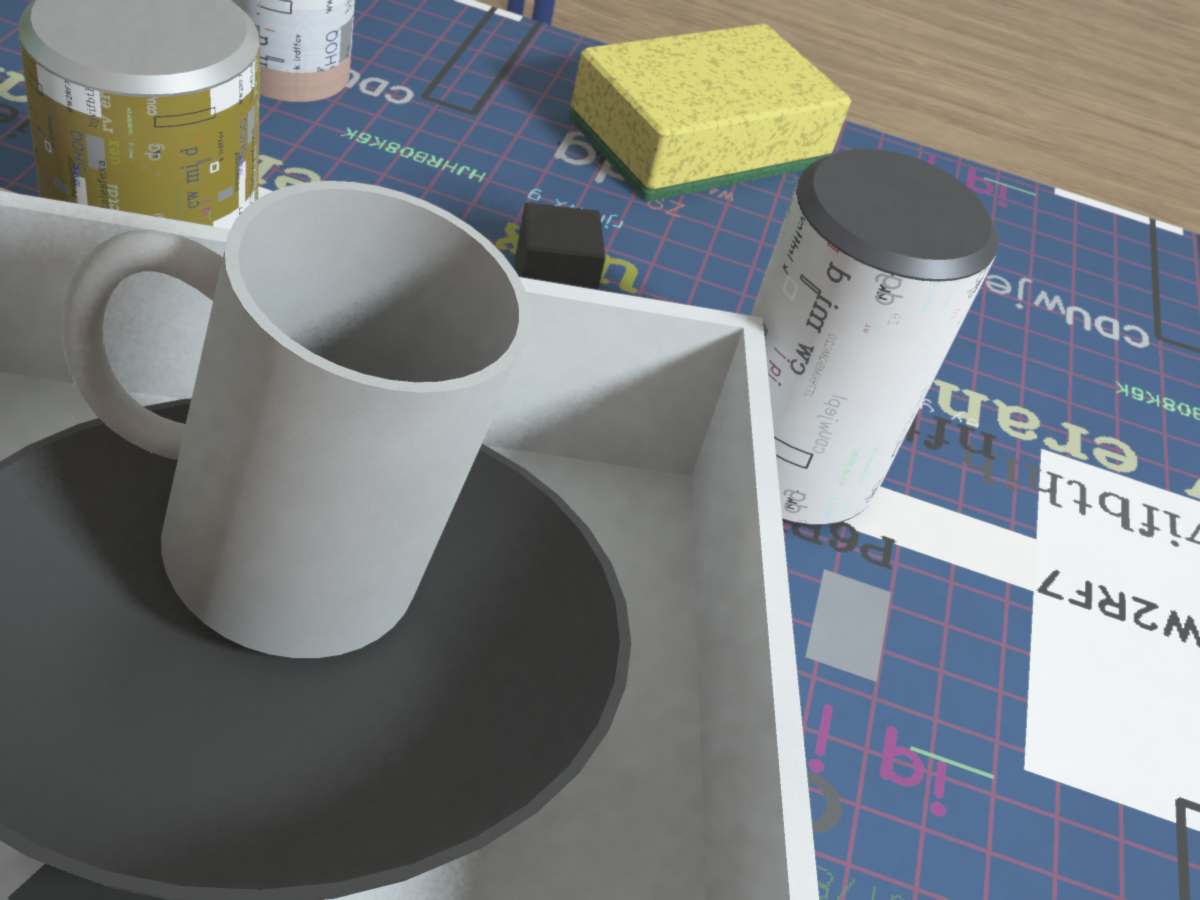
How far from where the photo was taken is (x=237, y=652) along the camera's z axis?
358 mm

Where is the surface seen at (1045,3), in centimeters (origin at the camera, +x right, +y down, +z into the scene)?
(87.8, -88.0, 261.4)

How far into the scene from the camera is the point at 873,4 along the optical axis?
246.3 centimetres

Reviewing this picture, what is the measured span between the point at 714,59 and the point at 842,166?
229mm

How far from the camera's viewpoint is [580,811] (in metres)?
0.381

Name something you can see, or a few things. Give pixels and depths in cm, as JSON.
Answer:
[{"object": "can", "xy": [862, 318], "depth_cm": 40.9}]

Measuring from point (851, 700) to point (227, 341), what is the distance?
0.238m

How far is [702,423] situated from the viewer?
0.465 meters

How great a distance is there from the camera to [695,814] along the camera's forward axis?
387 mm

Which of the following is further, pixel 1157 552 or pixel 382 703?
pixel 1157 552

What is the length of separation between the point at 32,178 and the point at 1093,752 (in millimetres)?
454

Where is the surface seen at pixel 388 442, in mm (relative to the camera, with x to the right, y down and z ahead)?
(-47, -2, 297)

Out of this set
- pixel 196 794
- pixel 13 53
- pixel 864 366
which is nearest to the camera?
pixel 196 794

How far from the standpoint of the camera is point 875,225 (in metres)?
0.404

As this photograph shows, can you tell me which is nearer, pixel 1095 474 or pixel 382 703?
pixel 382 703

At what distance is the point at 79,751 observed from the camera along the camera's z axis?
32.1 centimetres

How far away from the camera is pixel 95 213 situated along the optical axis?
412 millimetres

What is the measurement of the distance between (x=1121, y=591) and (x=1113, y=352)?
0.480 feet
